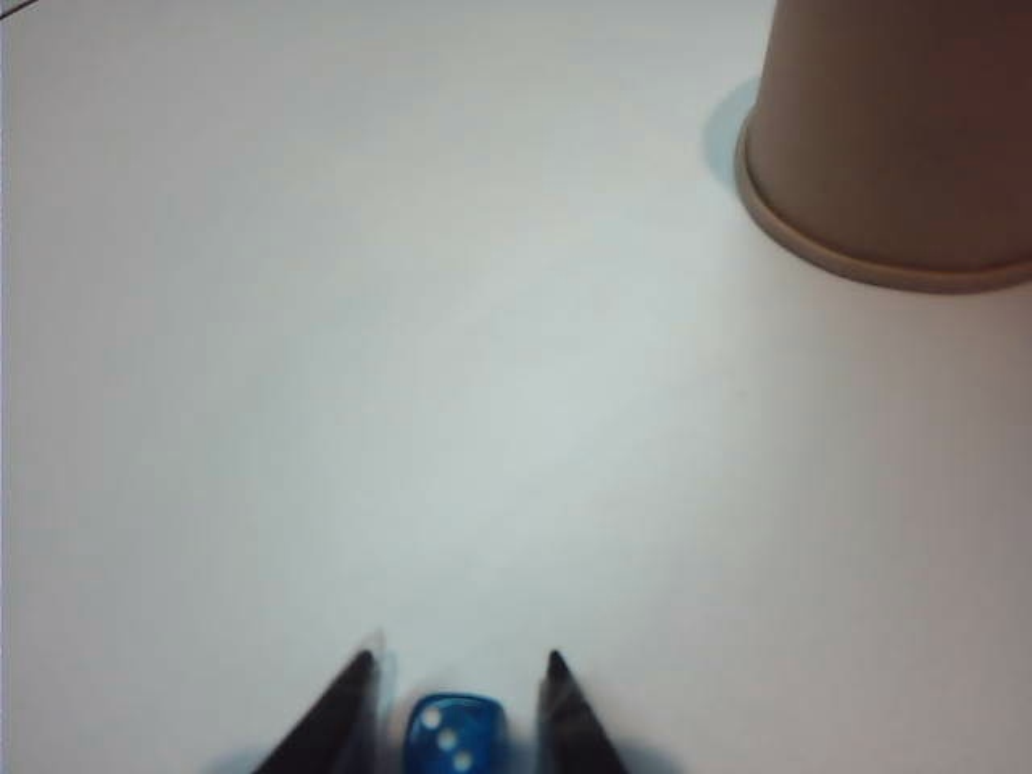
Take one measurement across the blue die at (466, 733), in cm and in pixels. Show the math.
Real size: about 1.3 cm
Edge pixels: (407, 733), (503, 733)
Size in pixels = 503 - 407 = 96 px
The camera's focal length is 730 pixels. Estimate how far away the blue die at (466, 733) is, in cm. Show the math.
Distance = focal length * real size / size in pixels = 730 * 1.3 / 96 = 9.9 cm
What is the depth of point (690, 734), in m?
0.099
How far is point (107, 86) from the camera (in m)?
0.224
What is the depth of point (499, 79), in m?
0.192
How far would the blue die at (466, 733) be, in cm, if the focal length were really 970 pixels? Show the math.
Distance = focal length * real size / size in pixels = 970 * 1.3 / 96 = 13.1 cm
